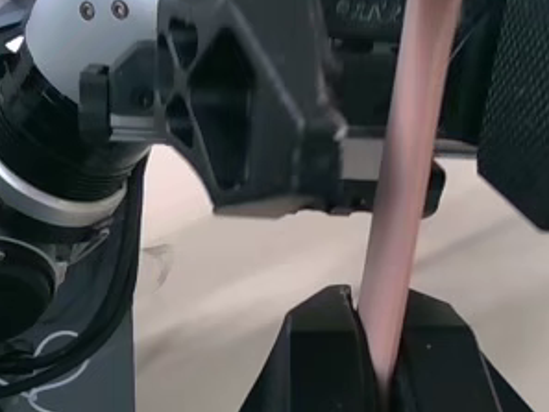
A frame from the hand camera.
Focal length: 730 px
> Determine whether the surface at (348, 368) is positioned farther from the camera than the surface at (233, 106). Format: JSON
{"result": false}
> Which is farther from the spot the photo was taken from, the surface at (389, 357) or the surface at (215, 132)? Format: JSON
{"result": "surface at (215, 132)"}
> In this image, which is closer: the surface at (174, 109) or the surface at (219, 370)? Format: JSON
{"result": "surface at (174, 109)"}
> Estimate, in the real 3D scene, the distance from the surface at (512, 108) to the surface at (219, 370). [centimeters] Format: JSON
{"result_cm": 24.5}
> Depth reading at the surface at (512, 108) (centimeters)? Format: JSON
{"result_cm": 9.5}
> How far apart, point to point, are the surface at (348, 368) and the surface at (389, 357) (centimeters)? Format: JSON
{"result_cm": 0.6}
